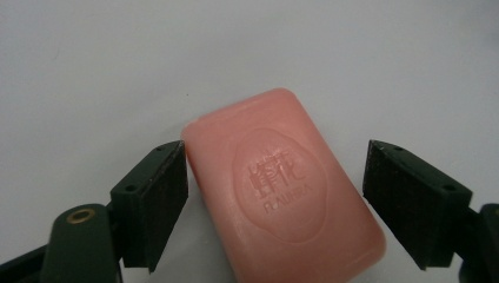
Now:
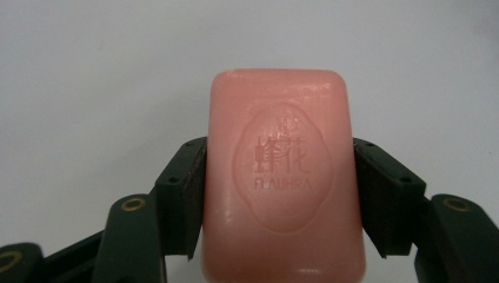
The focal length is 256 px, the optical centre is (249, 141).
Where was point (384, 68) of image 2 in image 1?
[384, 83]
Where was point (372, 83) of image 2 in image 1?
[369, 99]
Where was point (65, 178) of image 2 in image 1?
out of view
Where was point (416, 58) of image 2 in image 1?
[422, 71]
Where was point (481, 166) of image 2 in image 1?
out of view
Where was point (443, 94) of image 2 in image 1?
[457, 114]
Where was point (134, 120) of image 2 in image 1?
[78, 141]
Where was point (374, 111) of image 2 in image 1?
[372, 133]
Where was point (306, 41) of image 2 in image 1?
[291, 51]
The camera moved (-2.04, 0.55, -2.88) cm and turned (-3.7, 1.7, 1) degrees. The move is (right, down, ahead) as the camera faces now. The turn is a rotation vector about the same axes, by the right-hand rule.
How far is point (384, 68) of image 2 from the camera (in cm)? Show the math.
Match in image 1: (384, 83)
Lens distortion: small
Corrected for the turn = (384, 83) rotated by (3.7, -1.7, -1) degrees = (375, 64)
Parallax in x = 375 - 384 = -9 px, too small to triangulate
Depth by eye ~ 17.5 cm
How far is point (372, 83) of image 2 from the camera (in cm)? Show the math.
Match in image 1: (369, 99)
Lens distortion: small
Corrected for the turn = (369, 99) rotated by (3.7, -1.7, -1) degrees = (360, 80)
Parallax in x = 360 - 372 = -12 px
Pixels from centre = 360 - 249 = 111 px
Depth = (focal length * move right - pixels from centre * move ahead) / parallax = (256 * (-2.04) - 111 * (-2.88)) / (-12) = (-522.24 - (-319.68)) / (-12) = -202.56 / (-12) = 16.9 cm
